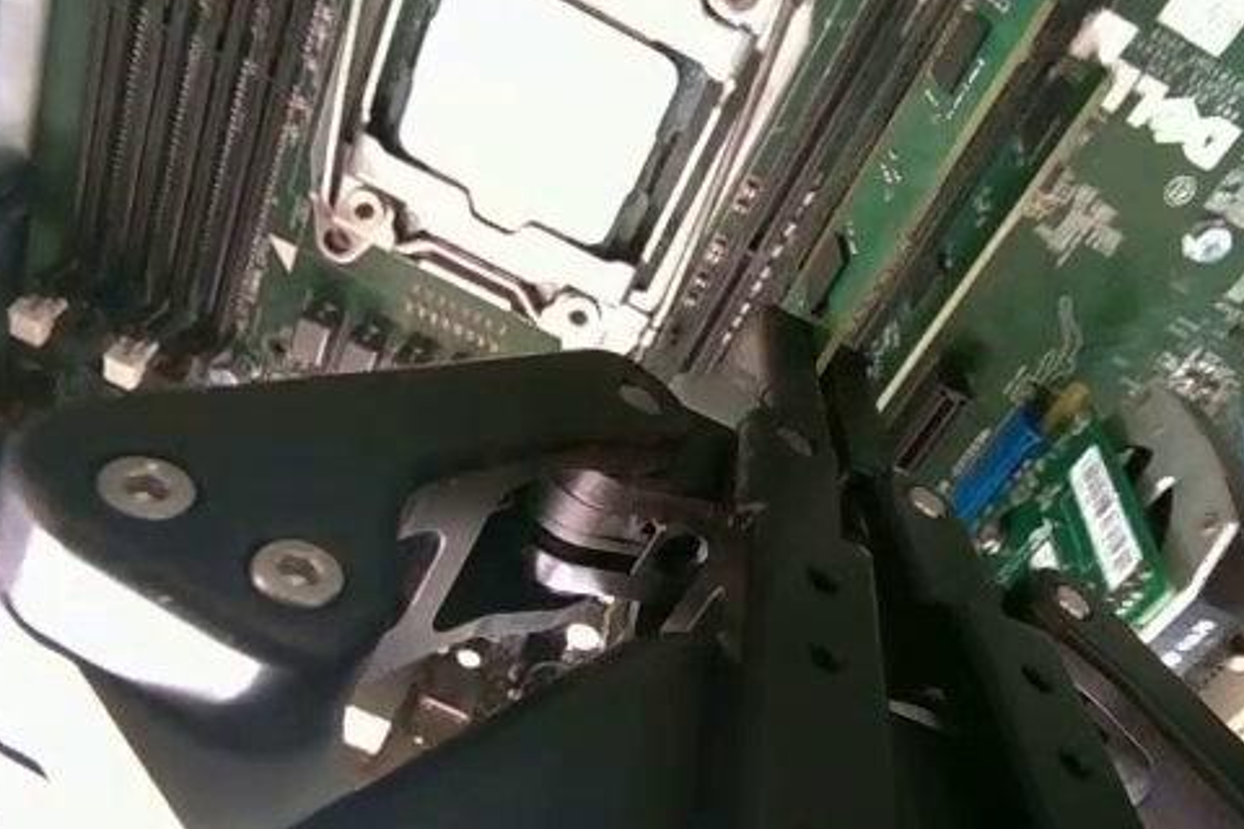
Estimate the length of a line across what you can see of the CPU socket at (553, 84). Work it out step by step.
Actual size ≈ 7.6 cm
Endpoints: (349, 27), (758, 141)
Size in pixels = √((758 - 349)² + (141 - 27)²) = 425 px
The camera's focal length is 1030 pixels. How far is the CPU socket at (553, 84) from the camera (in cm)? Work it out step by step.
Distance from the camera = focal length · actual size / size in pixels = 1030 · 7.6 / 425 = 18.4 cm
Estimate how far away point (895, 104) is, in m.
0.178
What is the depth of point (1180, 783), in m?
0.102
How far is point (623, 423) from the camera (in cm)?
11.3
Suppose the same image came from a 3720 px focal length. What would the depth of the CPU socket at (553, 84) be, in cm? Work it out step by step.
Distance from the camera = focal length · actual size / size in pixels = 3720 · 7.6 / 425 = 66.5 cm
